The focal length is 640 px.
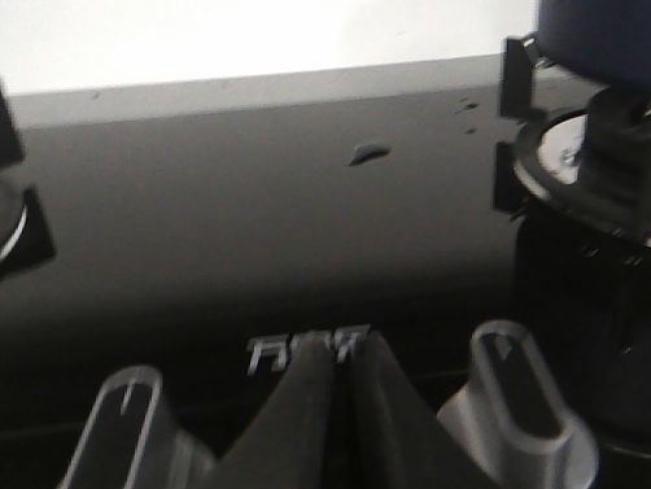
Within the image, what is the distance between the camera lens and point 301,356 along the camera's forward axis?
0.333 feet

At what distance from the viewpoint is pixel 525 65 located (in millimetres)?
366

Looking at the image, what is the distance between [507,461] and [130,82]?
48.2cm

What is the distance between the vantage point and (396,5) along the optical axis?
0.531 meters

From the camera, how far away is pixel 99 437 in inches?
6.26

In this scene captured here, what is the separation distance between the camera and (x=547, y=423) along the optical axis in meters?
0.150

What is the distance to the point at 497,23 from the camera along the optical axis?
54.7 centimetres

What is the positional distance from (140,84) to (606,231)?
40.4 centimetres

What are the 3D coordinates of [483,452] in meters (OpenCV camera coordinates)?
(0.040, 0.053, 0.168)

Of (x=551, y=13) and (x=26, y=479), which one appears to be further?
(x=551, y=13)

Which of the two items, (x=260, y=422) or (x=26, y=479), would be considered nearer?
(x=260, y=422)

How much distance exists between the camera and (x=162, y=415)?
0.169 meters

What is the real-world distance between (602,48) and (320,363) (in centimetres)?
23.3

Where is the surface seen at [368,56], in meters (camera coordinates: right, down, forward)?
(0.038, -0.165, 0.551)

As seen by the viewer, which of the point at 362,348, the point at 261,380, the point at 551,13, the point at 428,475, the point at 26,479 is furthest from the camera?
the point at 551,13

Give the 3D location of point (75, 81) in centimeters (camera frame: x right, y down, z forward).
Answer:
(-20.9, -13.7, 53.8)

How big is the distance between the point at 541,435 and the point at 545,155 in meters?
0.236

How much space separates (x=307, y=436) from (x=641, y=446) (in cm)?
15.3

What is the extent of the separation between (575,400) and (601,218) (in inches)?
4.46

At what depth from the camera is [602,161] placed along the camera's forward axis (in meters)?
0.318

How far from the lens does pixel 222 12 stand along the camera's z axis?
1.708ft

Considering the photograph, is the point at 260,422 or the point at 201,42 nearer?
the point at 260,422

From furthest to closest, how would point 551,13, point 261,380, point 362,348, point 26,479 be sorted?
point 551,13 → point 261,380 → point 26,479 → point 362,348
